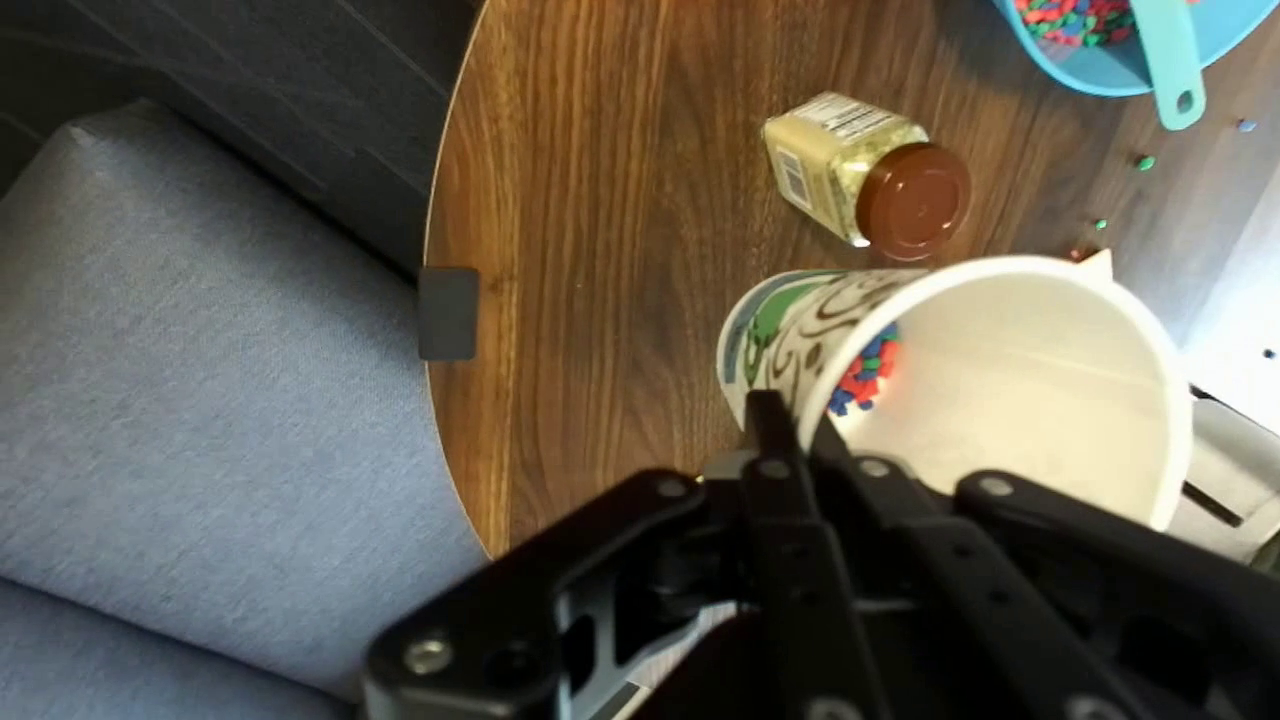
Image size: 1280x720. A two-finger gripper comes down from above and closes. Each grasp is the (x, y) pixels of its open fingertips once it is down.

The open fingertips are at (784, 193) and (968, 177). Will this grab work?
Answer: Yes

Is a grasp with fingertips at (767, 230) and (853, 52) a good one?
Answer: No

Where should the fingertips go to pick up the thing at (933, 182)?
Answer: [[835, 261], [932, 100]]

